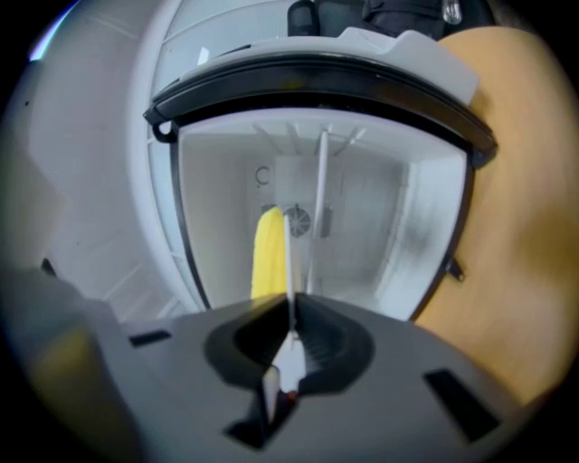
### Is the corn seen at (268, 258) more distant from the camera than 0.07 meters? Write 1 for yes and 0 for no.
1

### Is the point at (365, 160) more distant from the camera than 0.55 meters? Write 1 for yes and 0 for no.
0

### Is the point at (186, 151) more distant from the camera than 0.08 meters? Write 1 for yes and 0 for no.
1

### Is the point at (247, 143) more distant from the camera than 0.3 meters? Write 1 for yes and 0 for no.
0

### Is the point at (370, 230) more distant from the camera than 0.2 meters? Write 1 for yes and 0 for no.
1

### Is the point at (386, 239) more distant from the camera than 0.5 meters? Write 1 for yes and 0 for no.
0

